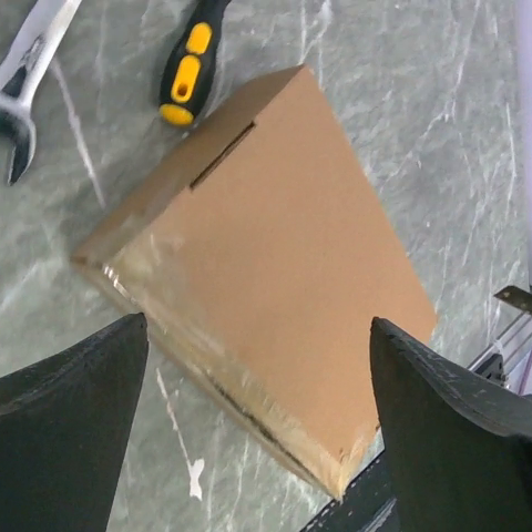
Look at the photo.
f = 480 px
(1) Are my finger tips less than 100 millimeters off from the box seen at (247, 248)? Answer yes or no.
Solution: No.
(2) Measure the sideways offset of the screwdriver seen at (188, 74) from the jaws. I need it in millimeters. Roughly is fine.
Solution: 49 left
(3) Looking down the gripper's axis, how far ahead of the tips is the screwdriver seen at (188, 74) (millimeters)? Roughly is fine. Number only.
Solution: 191
